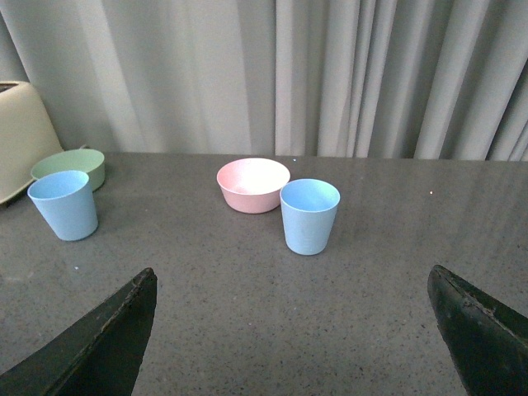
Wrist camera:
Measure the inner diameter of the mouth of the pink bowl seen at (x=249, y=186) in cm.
11.4 centimetres
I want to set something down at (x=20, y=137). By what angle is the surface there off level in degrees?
89 deg
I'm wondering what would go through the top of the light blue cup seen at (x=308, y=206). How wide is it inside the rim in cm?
7.2 centimetres
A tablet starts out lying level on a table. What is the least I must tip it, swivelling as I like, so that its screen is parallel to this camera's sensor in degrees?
57 deg
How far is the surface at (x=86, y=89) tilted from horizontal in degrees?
86 deg
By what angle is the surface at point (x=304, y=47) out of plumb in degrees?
2 deg
